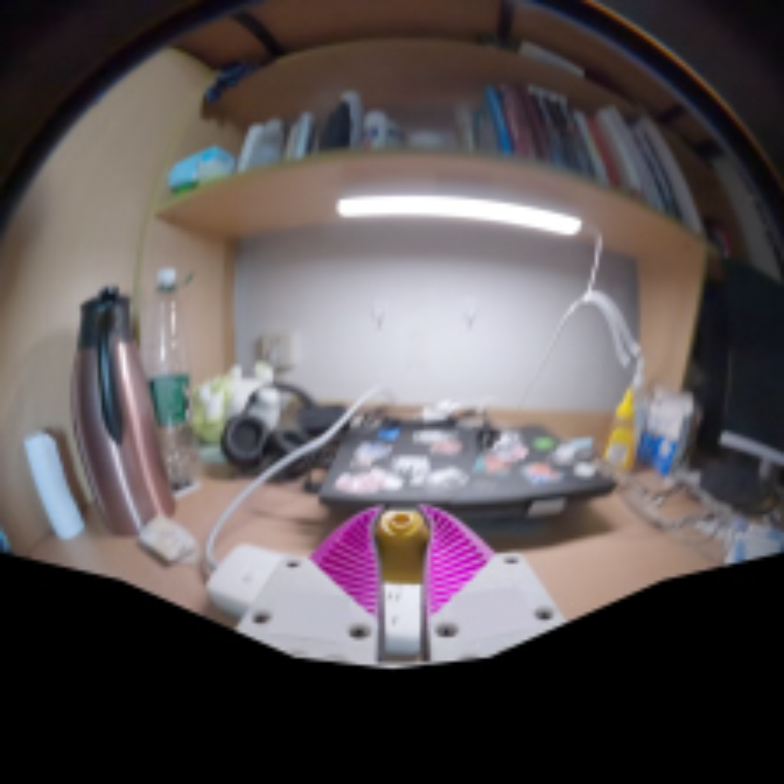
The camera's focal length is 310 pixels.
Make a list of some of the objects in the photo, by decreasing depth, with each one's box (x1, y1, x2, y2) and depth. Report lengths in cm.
1. black headphones: [220, 382, 346, 480]; 44.5 cm
2. yellow bottle: [606, 388, 637, 472]; 41.3 cm
3. clear plastic bottle: [140, 270, 200, 490]; 33.7 cm

